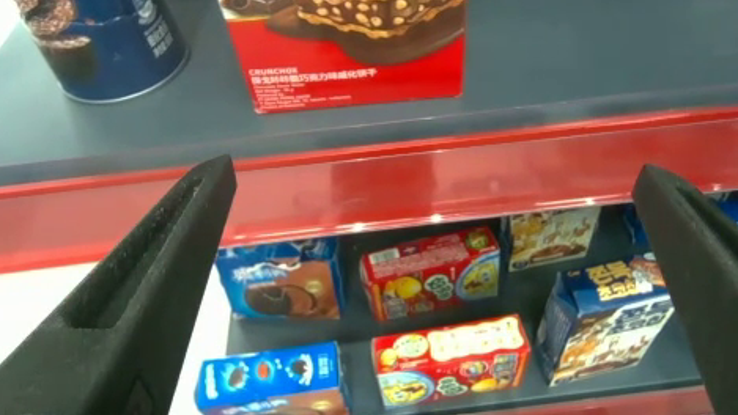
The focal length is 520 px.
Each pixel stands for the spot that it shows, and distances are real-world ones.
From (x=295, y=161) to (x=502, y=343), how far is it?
0.33 m

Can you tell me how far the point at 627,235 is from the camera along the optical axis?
61.2 cm

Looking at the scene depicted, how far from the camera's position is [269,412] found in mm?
493

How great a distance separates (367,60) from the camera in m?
0.21

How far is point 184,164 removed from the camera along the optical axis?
0.763 feet

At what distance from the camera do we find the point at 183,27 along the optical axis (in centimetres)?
29.3

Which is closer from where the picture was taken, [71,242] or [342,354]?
[71,242]

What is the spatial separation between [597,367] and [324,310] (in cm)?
29.7

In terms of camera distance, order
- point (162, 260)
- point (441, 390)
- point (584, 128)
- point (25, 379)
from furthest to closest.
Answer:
1. point (441, 390)
2. point (584, 128)
3. point (162, 260)
4. point (25, 379)

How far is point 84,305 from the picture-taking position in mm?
85

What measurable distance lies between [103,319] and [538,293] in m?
0.56

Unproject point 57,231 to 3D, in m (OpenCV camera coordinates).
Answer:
(-0.140, 0.011, 0.236)

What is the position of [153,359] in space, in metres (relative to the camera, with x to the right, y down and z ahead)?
(-0.036, 0.026, 0.088)

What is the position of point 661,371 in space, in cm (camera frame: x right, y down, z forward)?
(29.9, 16.8, 50.7)

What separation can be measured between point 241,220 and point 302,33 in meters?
0.09

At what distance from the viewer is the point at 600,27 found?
0.824 feet

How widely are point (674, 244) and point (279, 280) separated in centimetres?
49.7

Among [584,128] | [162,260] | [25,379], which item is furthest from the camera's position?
[584,128]

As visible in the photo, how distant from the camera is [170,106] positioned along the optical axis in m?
0.25

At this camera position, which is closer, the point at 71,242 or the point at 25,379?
the point at 25,379

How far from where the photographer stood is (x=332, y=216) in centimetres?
23.4

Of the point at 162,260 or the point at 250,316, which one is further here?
the point at 250,316

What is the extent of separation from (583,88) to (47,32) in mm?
237
